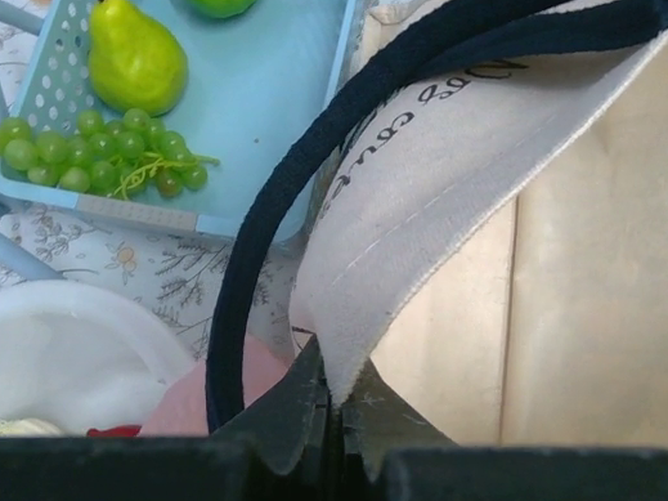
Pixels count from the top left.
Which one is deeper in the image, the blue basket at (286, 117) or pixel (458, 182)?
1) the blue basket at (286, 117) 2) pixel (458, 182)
1
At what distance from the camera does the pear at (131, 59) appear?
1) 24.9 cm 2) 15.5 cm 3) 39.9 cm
3
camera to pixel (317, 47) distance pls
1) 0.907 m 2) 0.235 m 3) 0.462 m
3
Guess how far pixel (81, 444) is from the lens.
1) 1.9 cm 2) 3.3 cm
2
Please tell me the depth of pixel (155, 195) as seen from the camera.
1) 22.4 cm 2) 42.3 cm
2
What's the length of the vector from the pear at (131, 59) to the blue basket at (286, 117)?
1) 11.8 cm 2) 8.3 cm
1
